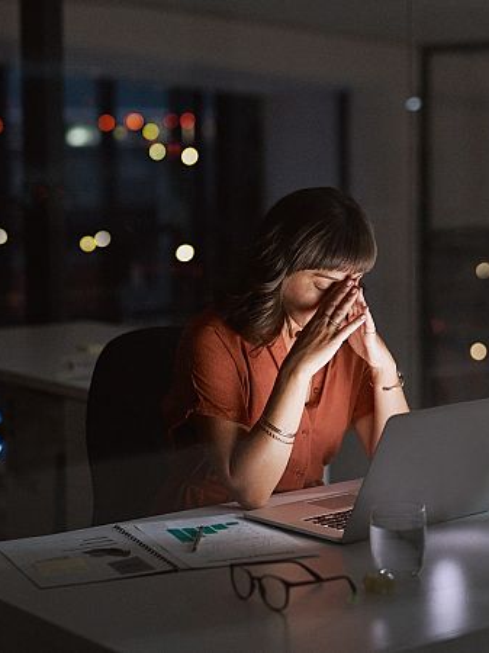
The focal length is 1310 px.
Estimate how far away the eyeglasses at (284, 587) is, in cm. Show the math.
Endpoints: (232, 591), (354, 578)
Actual size ~ 14.9 cm
Size in pixels = sqrt((354 - 232)**2 + (591 - 578)**2) = 123 px
Distance = focal length * actual size / size in pixels = 1310 * 14.9 / 123 = 158.7 cm
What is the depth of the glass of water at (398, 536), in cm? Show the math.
Endpoints: (398, 503), (398, 577)
Actual size ~ 9.1 cm
Size in pixels = 577 - 503 = 74 px
Distance = focal length * actual size / size in pixels = 1310 * 9.1 / 74 = 161.1 cm
